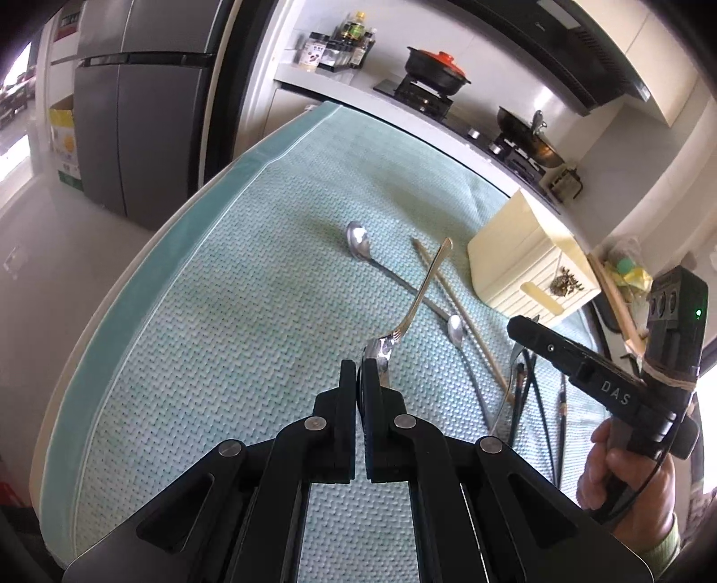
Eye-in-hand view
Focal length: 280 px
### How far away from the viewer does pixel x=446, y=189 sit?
502 millimetres

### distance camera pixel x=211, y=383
165 millimetres

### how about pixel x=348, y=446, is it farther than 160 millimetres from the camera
No

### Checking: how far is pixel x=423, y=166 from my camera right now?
524 millimetres

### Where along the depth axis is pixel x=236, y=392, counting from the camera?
169 millimetres

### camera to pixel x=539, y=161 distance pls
752 millimetres

